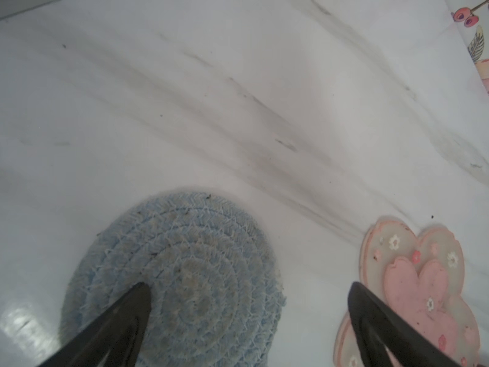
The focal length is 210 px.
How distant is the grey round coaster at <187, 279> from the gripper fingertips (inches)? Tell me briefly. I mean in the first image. 1.3 inches, roughly.
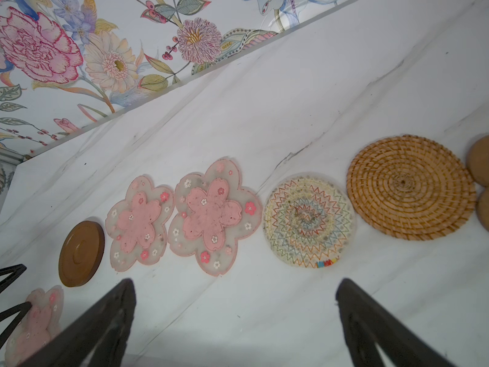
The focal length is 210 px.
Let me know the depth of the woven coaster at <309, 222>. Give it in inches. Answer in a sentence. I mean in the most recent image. The camera is 9.6 inches from the woven coaster at <309, 222>.
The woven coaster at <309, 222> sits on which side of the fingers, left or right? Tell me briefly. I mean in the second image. Going by the photo, right.
